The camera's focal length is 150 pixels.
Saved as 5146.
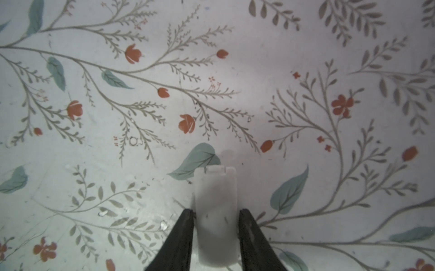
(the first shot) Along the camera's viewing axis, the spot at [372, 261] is 9 cm out.
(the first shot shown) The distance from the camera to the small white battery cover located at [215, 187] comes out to 9 cm.
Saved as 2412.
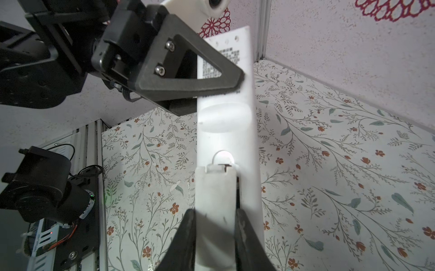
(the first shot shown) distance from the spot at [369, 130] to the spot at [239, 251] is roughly 11 cm
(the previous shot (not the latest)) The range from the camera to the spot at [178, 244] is 7 cm.
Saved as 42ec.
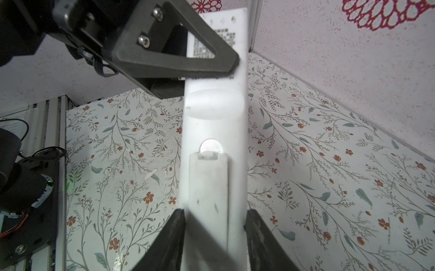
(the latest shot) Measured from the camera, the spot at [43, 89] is 44 cm away.
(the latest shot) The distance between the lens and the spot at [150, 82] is 14 cm.
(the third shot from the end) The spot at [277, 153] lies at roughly 10 cm from the camera.
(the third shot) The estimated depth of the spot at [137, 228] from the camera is 26 cm.
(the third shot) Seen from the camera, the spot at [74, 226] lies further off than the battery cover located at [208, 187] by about 17 cm.
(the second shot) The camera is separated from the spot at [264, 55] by 74 cm.
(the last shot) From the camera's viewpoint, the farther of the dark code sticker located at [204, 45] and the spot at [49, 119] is the spot at [49, 119].
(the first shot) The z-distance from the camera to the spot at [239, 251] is 10 cm.
